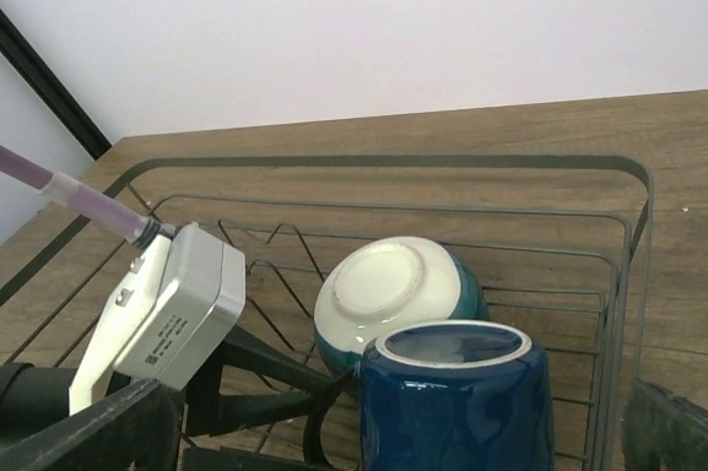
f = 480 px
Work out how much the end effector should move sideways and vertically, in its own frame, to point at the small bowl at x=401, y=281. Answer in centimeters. Right by 0.3cm, then down by 6.3cm
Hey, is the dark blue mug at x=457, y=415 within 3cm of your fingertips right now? No
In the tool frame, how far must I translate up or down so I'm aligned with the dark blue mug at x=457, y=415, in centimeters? Down by 5.0cm
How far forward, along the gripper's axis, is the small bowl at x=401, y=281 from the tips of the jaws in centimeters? 15.9cm
